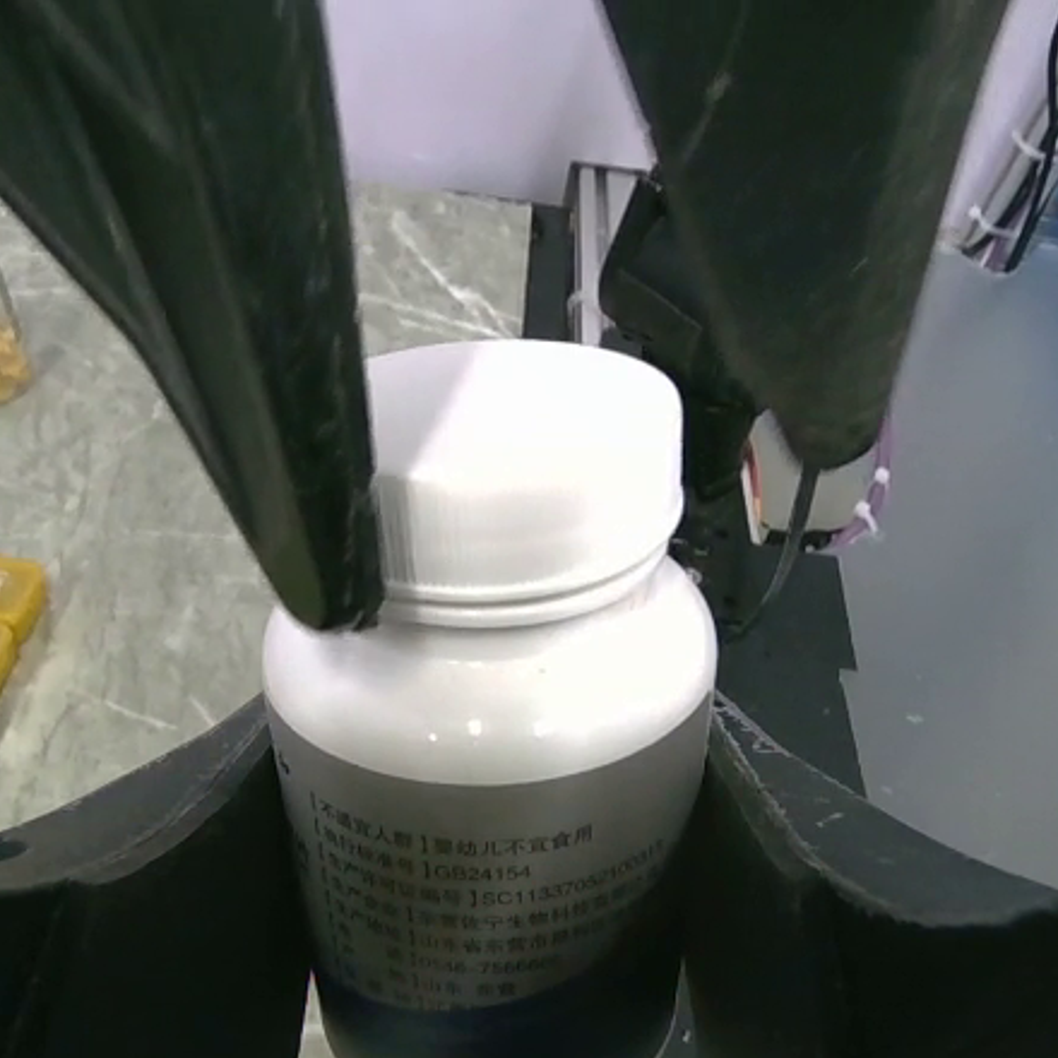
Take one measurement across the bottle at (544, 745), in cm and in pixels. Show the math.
True size ≈ 4.4 cm
Edges: (275, 745), (705, 745)
Apparent size = 705 - 275 = 430 px
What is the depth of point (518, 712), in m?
0.084
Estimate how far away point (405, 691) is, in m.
0.085
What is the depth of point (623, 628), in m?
0.090
